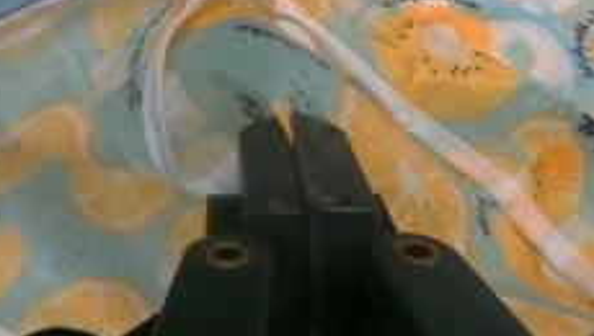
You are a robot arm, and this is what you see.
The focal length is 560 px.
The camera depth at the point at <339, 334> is 85 millimetres.
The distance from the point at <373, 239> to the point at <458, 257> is 13 millimetres.
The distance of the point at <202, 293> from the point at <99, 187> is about 177 millimetres.
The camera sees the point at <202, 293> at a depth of 66 millimetres.
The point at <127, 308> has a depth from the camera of 208 millimetres.
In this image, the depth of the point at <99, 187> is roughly 227 millimetres.
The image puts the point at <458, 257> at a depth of 76 millimetres.
